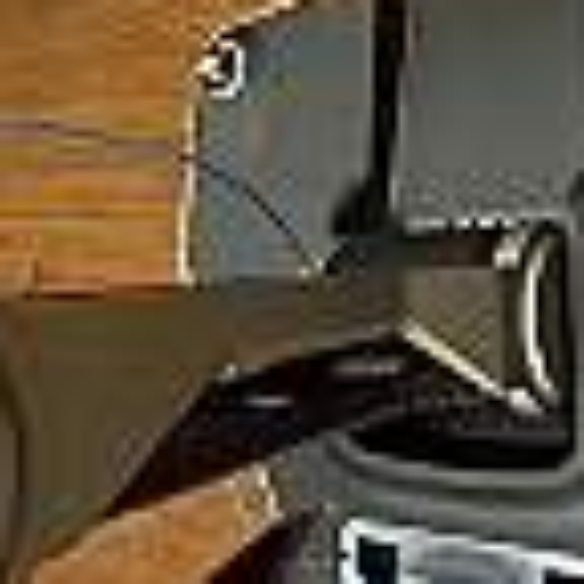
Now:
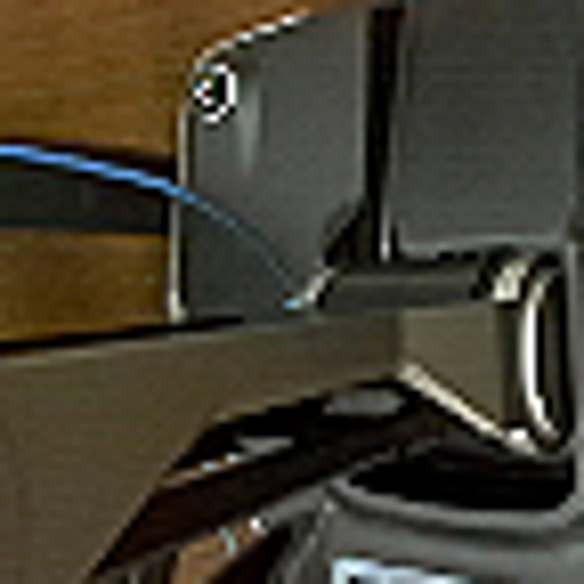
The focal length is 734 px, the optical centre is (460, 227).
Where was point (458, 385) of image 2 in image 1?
[461, 345]
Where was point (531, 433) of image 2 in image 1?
[531, 393]
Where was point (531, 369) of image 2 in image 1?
[531, 332]
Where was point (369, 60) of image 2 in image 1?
[375, 37]
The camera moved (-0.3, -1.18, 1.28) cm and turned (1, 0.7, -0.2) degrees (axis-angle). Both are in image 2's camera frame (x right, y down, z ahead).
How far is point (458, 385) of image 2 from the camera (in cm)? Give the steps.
In image 1: (461, 345)
Lens distortion: small
Without the rotation = (461, 345) rotated by (-1, -0.7, 0.2) degrees = (452, 358)
Shift in y = 358 - 385 = -27 px
Pixels from centre = 358 - 227 = 131 px
Depth = (focal length × move down - pixels from centre × move ahead) / shift = (734 × (-1.18) - 131 × 1.28) / (-27) = (-866.12 - 167.68) / (-27) = -1033.8 / (-27) = 38.3 cm
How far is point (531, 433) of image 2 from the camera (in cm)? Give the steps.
In image 1: (531, 393)
Lens distortion: small
Without the rotation = (531, 393) rotated by (-1, -0.7, 0.2) degrees = (522, 407)
Shift in y = 407 - 433 = -26 px
Pixels from centre = 407 - 227 = 180 px
Depth = (focal length × move down - pixels from centre × move ahead) / shift = (734 × (-1.18) - 180 × 1.28) / (-26) = (-866.12 - 230.4) / (-26) = -1096.52 / (-26) = 42.2 cm
